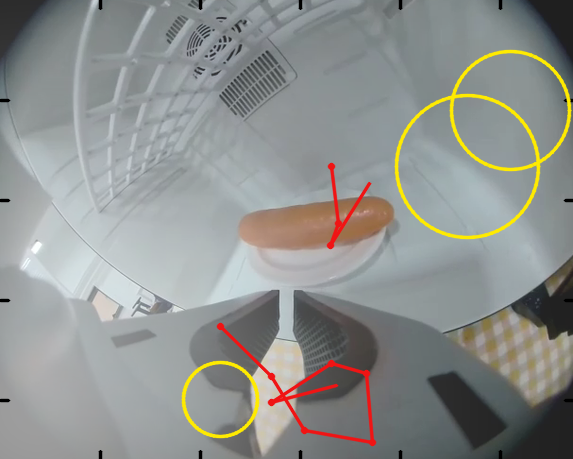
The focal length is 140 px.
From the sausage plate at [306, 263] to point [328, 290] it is 0.04 m.
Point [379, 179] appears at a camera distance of 0.14 m.
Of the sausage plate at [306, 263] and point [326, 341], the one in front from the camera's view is point [326, 341].
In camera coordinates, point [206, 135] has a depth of 0.18 m.
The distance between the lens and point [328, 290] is 0.11 m.
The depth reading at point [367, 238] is 0.11 m.
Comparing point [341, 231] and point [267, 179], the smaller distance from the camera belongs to point [341, 231].
